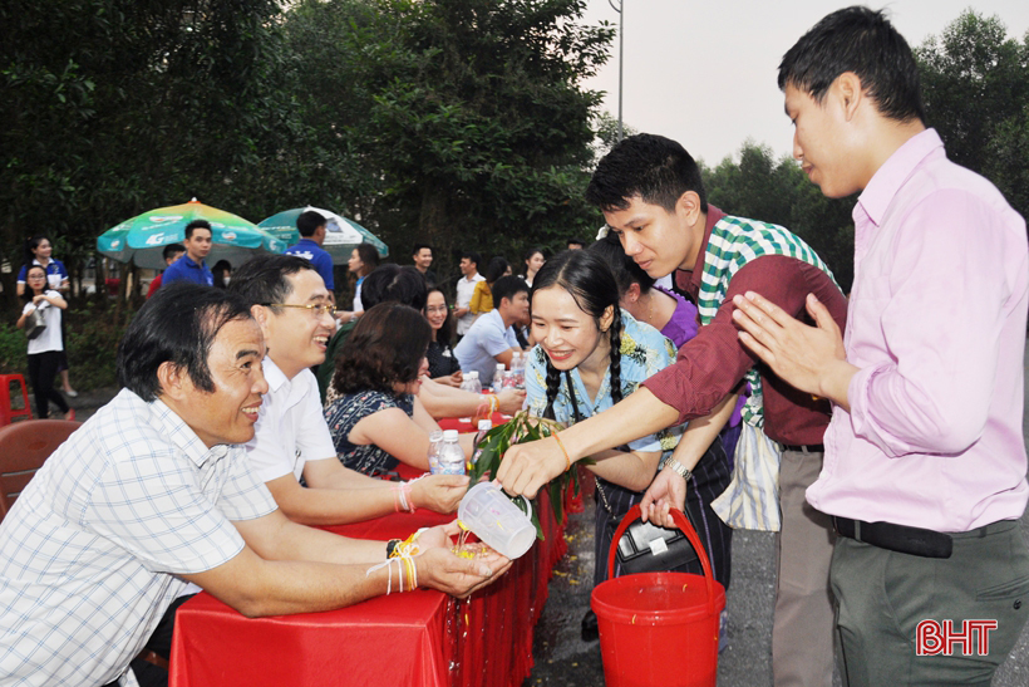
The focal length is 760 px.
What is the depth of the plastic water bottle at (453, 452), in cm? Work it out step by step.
Edge pixels: (452, 429), (451, 474)
Actual size ≈ 17.1 cm
Apparent size = √((452 − 451)² + (474 − 429)²) = 45 px
Depth = focal length × actual size ÷ apparent size = 760 × 17.1 ÷ 45 = 288.8 cm
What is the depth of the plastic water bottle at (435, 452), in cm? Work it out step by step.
Edge pixels: (437, 430), (433, 474)
Actual size ≈ 17.5 cm
Apparent size = √((437 − 433)² + (474 − 430)²) = 44 px
Depth = focal length × actual size ÷ apparent size = 760 × 17.5 ÷ 44 = 302.3 cm
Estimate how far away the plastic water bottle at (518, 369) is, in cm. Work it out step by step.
Edge pixels: (520, 349), (519, 388)
Actual size ≈ 27.7 cm
Apparent size = √((520 − 519)² + (388 − 349)²) = 39 px
Depth = focal length × actual size ÷ apparent size = 760 × 27.7 ÷ 39 = 539.8 cm
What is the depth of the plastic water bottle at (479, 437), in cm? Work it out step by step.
Edge pixels: (484, 419), (475, 463)
Actual size ≈ 19.4 cm
Apparent size = √((484 − 475)² + (463 − 419)²) = 45 px
Depth = focal length × actual size ÷ apparent size = 760 × 19.4 ÷ 45 = 327.6 cm
